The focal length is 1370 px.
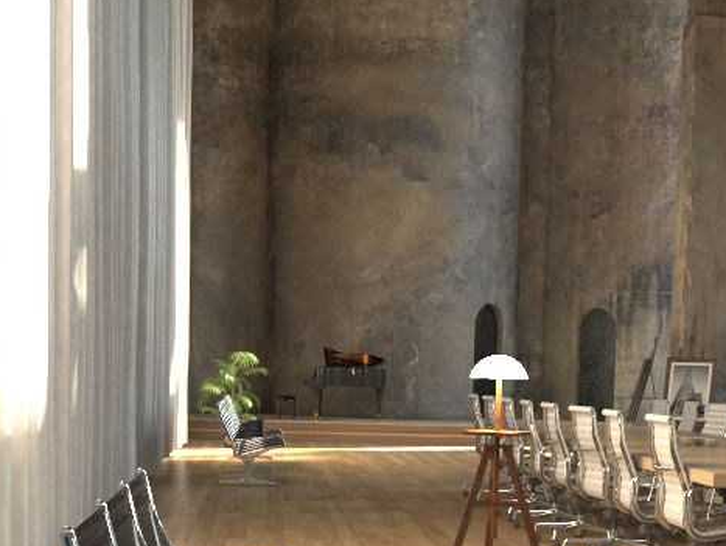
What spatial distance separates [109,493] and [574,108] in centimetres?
1911

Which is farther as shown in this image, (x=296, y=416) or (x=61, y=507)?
(x=296, y=416)

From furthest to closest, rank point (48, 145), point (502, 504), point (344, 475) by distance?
point (344, 475), point (48, 145), point (502, 504)

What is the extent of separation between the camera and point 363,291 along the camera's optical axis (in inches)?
1029

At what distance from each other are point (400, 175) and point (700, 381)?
31.2 ft

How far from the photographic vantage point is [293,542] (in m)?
9.48

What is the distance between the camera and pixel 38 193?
23.7 feet

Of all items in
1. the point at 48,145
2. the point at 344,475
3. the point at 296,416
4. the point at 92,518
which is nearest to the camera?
the point at 92,518

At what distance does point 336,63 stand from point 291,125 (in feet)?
4.99

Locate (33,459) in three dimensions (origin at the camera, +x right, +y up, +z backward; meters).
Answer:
(-1.67, -0.95, -7.11)

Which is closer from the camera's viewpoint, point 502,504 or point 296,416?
point 502,504

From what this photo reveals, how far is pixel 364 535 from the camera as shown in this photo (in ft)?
32.5

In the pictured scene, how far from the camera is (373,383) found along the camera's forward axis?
80.5 ft

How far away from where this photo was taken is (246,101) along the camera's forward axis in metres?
27.1

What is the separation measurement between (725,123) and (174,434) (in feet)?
29.7

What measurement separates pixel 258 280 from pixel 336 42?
4695 mm

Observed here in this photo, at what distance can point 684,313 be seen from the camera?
1983 cm

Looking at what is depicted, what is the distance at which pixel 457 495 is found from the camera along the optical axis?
531 inches

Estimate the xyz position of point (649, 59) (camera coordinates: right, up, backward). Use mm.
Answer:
(5531, 4083, -26917)

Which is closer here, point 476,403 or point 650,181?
point 476,403

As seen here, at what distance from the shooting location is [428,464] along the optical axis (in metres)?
18.2

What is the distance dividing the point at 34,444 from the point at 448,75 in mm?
20184

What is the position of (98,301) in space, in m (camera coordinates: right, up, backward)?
(-1.83, -0.22, -9.90)
